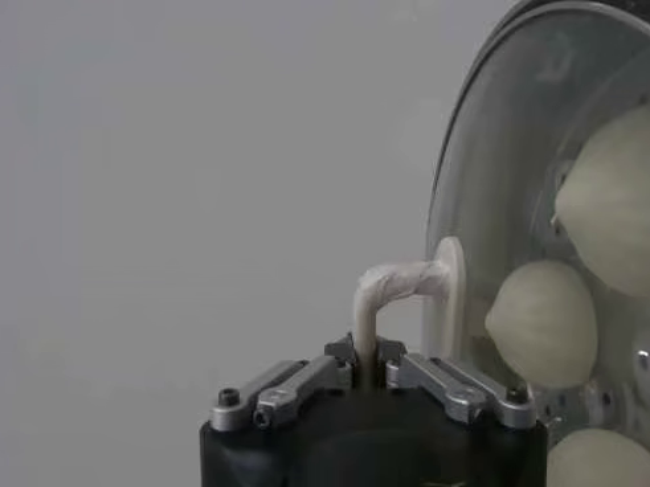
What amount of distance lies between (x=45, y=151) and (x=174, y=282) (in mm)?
208

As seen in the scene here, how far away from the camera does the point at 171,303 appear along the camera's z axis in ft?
1.706

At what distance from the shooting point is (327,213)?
523 millimetres

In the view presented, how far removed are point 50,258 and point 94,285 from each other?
0.191 ft

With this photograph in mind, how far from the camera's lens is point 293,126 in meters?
0.515

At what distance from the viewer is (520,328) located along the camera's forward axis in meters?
0.241

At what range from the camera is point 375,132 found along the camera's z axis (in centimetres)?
52.0

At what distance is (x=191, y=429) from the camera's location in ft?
1.738

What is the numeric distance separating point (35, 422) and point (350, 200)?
1.515ft

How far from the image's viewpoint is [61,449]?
527 mm

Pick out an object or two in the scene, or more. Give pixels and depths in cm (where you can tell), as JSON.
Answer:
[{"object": "pale baozi", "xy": [646, 199], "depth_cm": 15.6}, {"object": "clear glossy glass cover", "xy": [600, 252]}, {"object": "matt white handle", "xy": [404, 294]}]

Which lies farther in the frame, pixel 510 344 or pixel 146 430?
pixel 146 430

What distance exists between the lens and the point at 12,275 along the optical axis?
20.22 inches

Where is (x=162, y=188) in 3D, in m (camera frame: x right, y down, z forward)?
(-0.189, -0.064, 0.513)

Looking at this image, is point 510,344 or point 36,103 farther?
point 36,103

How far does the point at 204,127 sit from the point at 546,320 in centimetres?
42.0

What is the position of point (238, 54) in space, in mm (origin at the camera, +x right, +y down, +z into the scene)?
(-99, -219, 508)
